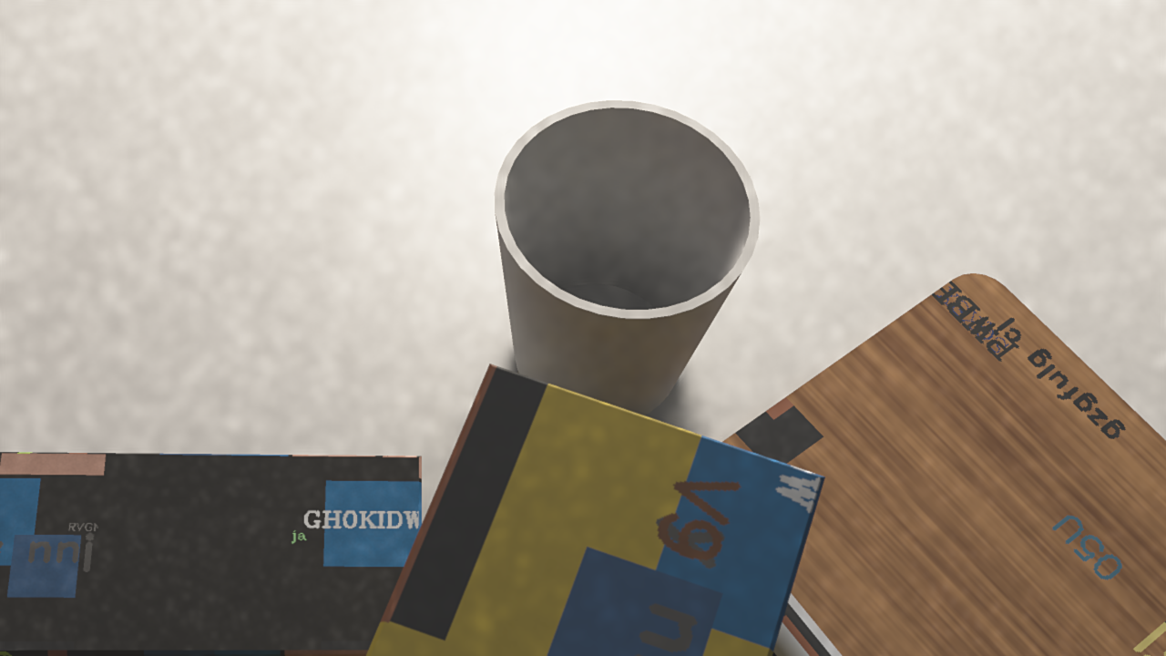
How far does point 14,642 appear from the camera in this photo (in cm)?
50.7

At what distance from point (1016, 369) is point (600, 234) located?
0.151 metres

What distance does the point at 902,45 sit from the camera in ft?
2.467

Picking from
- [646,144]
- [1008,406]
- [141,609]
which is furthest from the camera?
[1008,406]

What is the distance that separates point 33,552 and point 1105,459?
0.351m

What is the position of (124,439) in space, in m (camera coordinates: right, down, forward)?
(-0.147, 0.036, 0.629)

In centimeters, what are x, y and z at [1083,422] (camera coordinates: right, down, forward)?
(17.0, 3.2, 66.7)

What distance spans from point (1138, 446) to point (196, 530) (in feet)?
1.056

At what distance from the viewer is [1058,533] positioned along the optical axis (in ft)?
2.110

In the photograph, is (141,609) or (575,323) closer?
(141,609)

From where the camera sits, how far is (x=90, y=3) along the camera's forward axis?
0.723m

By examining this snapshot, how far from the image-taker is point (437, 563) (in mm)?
309

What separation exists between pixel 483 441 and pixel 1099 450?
1.283 ft

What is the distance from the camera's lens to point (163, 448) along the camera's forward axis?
62.9 cm

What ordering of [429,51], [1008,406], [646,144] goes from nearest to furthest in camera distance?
[646,144] < [1008,406] < [429,51]

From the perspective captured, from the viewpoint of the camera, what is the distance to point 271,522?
53.2cm

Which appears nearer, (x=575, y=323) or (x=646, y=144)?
(x=575, y=323)

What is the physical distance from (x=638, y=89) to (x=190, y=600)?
291mm

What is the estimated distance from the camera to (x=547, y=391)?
1.073ft

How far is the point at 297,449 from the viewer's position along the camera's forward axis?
0.634 meters

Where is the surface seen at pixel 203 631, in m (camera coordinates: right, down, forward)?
(-0.099, 0.080, 0.514)

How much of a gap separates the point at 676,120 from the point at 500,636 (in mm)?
331

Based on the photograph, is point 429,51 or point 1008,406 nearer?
point 1008,406
